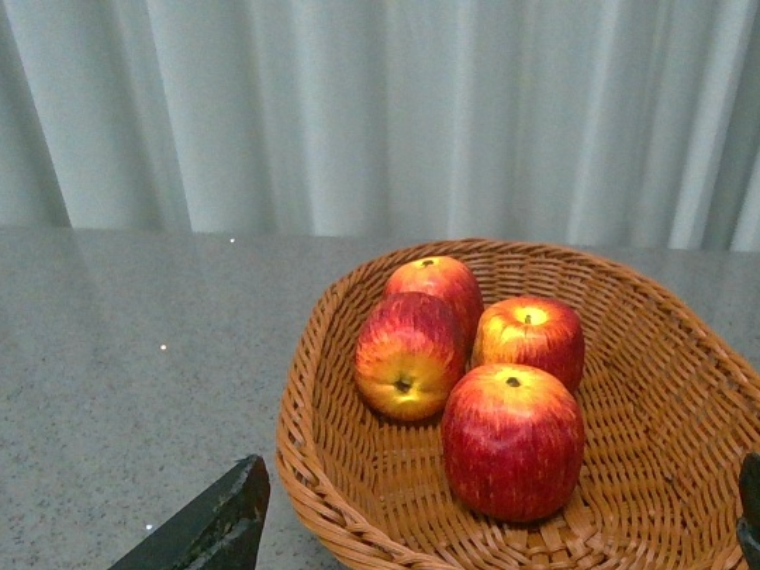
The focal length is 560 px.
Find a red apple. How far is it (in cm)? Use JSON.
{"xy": [511, 421], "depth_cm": 24.6}
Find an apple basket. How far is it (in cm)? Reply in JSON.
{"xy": [639, 559], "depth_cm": 24.7}
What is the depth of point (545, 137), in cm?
62.6
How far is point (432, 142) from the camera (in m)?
0.62
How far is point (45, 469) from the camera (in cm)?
31.0
